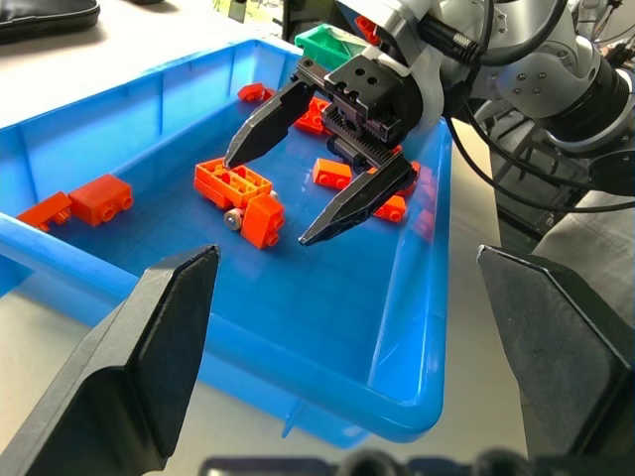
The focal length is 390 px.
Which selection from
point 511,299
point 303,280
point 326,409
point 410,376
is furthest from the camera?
point 303,280

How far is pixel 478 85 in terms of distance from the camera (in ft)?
0.893

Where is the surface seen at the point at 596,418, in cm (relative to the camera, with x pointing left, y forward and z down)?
(-4.6, 6.3, 3.0)

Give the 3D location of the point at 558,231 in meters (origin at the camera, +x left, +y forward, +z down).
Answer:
(-0.312, 0.502, -0.010)

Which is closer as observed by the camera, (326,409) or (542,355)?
(542,355)

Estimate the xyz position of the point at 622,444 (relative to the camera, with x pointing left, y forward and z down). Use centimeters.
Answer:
(-4.8, 6.0, 3.2)

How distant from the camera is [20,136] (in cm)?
19.2

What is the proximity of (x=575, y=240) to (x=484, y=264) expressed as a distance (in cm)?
45.6

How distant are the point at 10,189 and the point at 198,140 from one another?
0.524 feet

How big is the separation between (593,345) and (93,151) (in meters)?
0.268

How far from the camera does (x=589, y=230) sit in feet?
1.485

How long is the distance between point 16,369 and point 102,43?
1.384 ft

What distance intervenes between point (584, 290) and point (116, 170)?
0.280m

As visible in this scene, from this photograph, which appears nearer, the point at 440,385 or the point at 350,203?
the point at 440,385

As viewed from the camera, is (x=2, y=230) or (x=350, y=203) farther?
(x=350, y=203)

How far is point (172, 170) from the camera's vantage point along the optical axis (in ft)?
0.963

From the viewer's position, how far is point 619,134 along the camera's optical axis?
285mm

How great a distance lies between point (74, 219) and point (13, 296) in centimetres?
5.5

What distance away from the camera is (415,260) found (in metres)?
0.248

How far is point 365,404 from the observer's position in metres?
0.138

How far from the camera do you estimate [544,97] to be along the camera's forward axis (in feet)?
0.874

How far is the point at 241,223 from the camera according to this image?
26.0 cm

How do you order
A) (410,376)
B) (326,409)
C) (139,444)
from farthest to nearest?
(410,376) → (326,409) → (139,444)
